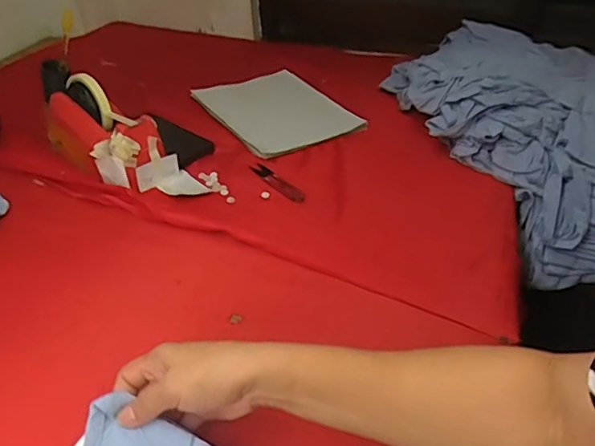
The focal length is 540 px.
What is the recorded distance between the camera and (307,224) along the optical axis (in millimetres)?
694

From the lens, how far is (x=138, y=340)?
562 mm

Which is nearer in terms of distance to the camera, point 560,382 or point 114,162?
point 560,382

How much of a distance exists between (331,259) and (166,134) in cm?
39.4

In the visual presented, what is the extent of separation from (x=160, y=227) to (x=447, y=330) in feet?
1.182

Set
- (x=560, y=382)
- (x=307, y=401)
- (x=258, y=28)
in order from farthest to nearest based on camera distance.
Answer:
(x=258, y=28) → (x=307, y=401) → (x=560, y=382)

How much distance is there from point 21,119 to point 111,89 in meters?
0.206

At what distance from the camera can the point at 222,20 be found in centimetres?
133.4

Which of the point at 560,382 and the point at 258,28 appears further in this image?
the point at 258,28

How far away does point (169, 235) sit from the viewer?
665mm

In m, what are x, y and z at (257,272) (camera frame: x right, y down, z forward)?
(-0.046, 0.057, 0.623)

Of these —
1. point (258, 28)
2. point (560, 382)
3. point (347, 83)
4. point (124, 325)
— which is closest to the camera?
point (560, 382)

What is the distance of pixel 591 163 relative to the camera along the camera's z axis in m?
0.753

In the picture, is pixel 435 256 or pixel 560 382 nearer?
pixel 560 382

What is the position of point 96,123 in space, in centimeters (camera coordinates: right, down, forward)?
(-27.8, -13.7, 74.9)

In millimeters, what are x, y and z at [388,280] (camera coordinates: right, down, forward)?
(102, 65, 607)

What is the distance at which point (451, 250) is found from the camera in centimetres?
64.4

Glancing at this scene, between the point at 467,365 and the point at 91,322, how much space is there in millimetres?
397

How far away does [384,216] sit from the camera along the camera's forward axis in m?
0.697

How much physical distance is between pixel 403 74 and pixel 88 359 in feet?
2.256

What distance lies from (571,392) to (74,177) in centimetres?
66.1

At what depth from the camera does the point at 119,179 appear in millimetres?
722

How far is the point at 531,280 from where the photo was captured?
78.7 centimetres
